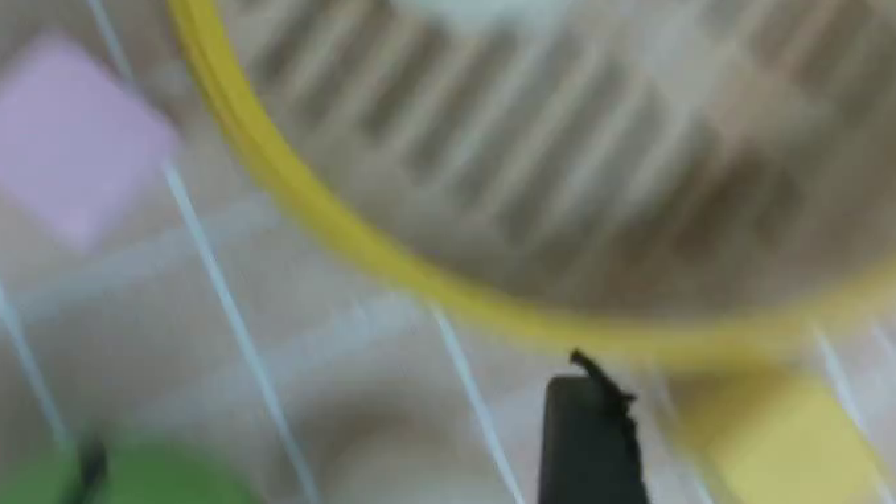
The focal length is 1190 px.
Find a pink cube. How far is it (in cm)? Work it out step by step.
Position in the image: (65, 139)
Edge pixels: (18, 201), (117, 82)
Apparent size = sqrt((117 - 18)^2 + (201 - 82)^2) = 155 px
Physical size ≈ 3.3 cm
Depth = focal length * physical size / apparent size = 1190 * 3.3 / 155 = 25.3 cm
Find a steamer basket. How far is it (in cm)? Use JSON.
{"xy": [665, 179], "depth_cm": 30.4}
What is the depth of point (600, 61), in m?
0.30
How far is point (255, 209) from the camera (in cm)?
30.7
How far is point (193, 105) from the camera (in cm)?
30.3
